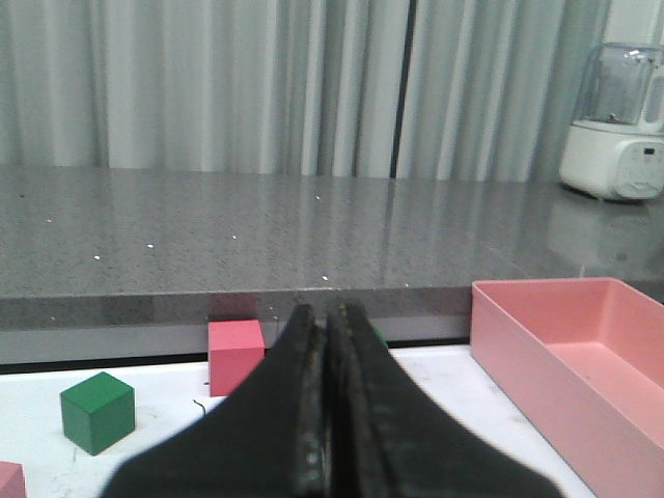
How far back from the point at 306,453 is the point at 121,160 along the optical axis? 108.2cm
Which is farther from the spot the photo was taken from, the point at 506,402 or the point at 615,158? The point at 615,158
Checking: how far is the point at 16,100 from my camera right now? 107.3cm
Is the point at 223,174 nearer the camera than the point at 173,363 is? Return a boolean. False
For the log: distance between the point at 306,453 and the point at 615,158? 132.4cm
